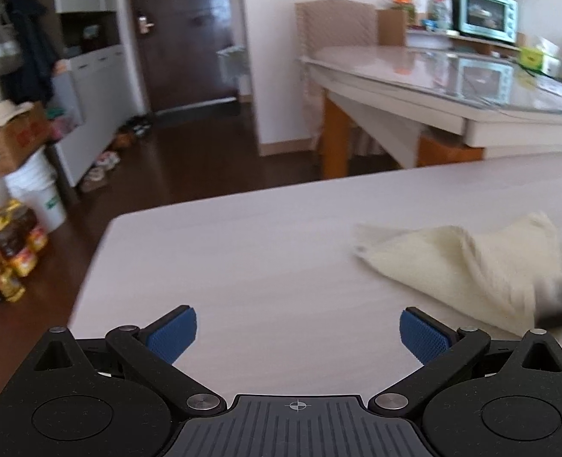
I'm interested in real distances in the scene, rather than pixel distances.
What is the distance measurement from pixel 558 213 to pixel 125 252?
0.525 meters

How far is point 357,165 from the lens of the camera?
154.1 cm

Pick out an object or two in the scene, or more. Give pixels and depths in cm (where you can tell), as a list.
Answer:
- cream towel [458, 265]: 23.2 cm
- pale table [252, 256]: 29.4 cm
- cardboard box [14, 137]
- toaster oven [486, 13]: 123.5 cm
- glass-topped table [444, 82]
- white bucket [37, 196]: 140.8 cm

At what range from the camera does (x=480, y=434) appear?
40 millimetres

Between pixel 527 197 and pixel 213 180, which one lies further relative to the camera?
pixel 213 180

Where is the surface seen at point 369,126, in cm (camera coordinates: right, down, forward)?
(19.4, -22.8, 66.9)

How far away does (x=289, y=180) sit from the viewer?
170.6cm

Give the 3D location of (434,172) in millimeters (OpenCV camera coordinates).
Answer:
(208, -77, 397)

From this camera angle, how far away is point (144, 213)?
1.224ft

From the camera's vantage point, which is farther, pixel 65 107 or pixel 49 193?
pixel 65 107

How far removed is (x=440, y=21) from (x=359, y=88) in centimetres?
149.1

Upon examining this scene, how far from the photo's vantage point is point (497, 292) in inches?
7.80

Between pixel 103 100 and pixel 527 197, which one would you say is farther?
pixel 103 100

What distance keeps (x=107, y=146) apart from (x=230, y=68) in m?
1.225

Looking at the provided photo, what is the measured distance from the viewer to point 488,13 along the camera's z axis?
1.232 meters

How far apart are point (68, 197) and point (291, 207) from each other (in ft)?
6.405

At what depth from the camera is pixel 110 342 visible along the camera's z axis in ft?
0.262

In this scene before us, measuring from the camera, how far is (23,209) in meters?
1.264
